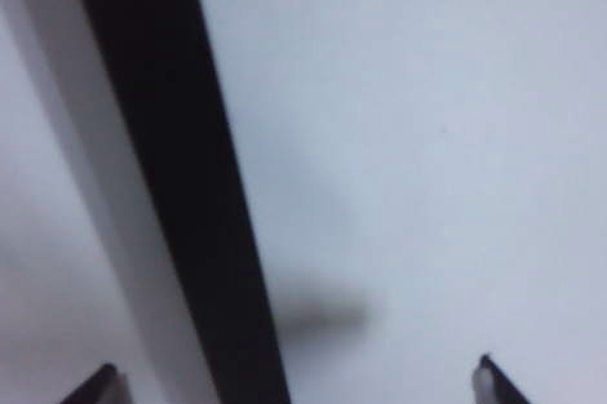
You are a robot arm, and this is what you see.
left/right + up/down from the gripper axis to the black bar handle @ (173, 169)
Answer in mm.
20 mm to the left, 29 mm up
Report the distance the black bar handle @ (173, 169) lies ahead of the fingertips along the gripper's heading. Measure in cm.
1.8 cm
